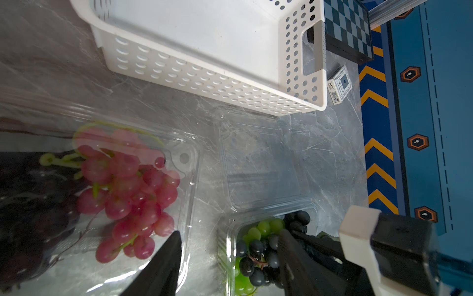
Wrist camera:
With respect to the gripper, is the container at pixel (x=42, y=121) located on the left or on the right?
Left.

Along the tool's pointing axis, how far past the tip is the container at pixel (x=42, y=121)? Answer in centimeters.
7.7 cm.

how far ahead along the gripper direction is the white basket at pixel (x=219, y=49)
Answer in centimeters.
22.3 cm.

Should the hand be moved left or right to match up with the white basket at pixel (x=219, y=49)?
Left.

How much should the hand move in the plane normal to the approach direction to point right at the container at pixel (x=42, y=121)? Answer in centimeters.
Left 16.7 cm, then up 4.0 cm.

